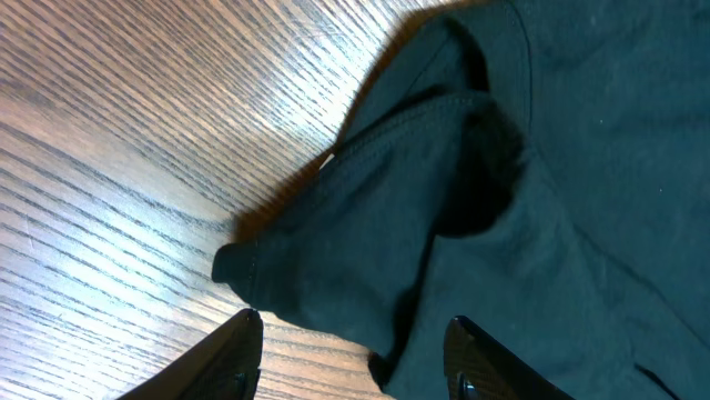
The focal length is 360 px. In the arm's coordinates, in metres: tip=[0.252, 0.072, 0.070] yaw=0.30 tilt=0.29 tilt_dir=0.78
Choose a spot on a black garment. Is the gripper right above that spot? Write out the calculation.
Black garment: pixel (540, 239)
Going straight down, the gripper lands at: (315, 232)
Gap right in the image ≈ 0.108 m
Gap up in the image ≈ -0.010 m
Image right, in the arm's axes = (cos(yaw), sin(yaw)) = (cos(0.30), sin(0.30)) = (0.955, 0.296)
Image up, in the arm's axes = (-sin(yaw), cos(yaw)) = (-0.296, 0.955)
Move = gap right × image right + gap up × image up = 0.108 × (0.955, 0.296) + (-0.010) × (-0.296, 0.955) = (0.106, 0.022) m
New position = tip + move = (0.252, 0.072) + (0.106, 0.022) = (0.358, 0.094) m
Length of the move = √(0.106² + 0.022²) = 0.108 m
Lined up (within 0.02 m)? 0.108 ≥ 0.02, so no
